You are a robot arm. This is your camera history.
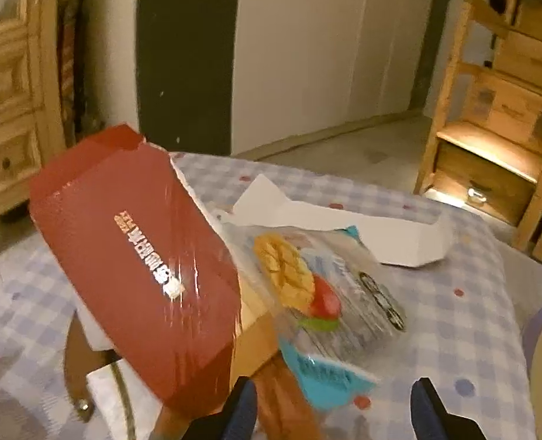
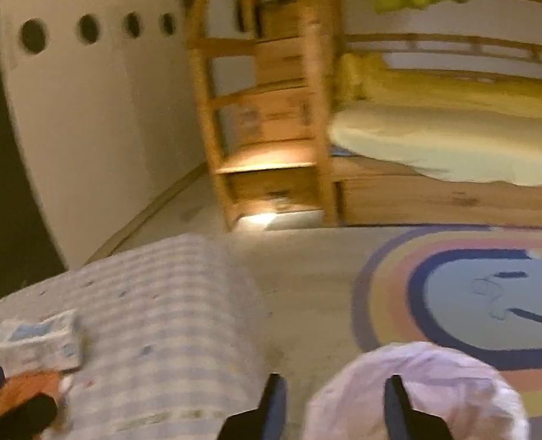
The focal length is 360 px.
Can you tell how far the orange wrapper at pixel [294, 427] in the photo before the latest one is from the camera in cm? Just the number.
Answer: 14.3
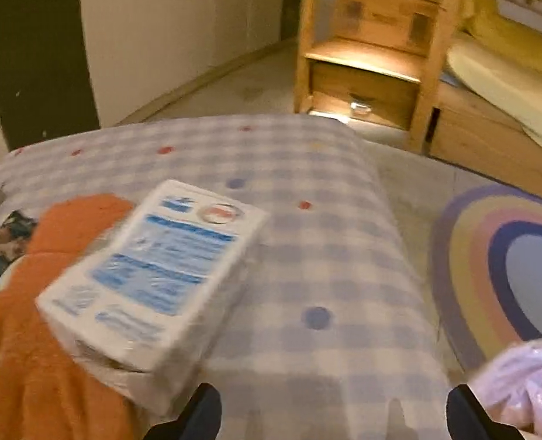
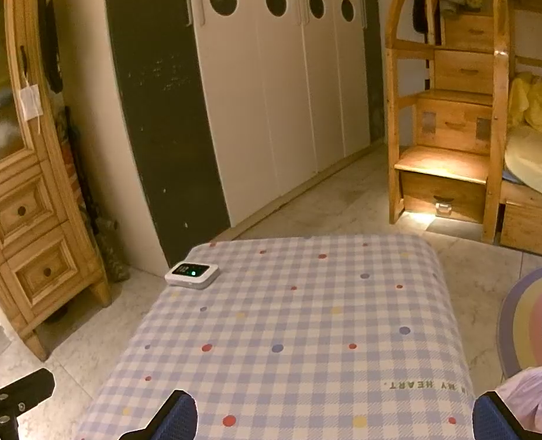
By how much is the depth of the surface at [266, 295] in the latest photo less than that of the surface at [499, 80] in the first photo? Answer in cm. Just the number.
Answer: 67.8
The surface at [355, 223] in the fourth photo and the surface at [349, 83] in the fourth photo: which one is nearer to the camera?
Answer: surface at [355, 223] in the fourth photo
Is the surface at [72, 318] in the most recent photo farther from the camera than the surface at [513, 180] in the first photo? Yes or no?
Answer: yes
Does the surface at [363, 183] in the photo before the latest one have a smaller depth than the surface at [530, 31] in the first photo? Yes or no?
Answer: yes
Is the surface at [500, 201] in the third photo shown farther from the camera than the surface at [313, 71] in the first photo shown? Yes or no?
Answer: no
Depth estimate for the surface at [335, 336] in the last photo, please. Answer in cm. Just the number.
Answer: 42.4
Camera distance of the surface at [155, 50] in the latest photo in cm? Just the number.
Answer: 118.3
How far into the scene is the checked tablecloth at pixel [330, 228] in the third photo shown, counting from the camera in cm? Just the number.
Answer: 23.6
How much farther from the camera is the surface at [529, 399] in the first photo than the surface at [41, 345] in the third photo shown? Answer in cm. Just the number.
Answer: 3.9
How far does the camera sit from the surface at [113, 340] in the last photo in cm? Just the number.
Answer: 117.6
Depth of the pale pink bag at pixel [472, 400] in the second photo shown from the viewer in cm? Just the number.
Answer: 37.7
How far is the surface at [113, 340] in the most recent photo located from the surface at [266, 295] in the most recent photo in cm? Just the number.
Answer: 91.9
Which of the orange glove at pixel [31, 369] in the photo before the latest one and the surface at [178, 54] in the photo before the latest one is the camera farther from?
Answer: surface at [178, 54] in the photo before the latest one
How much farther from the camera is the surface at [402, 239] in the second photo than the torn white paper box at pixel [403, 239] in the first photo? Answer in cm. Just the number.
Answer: 90.7
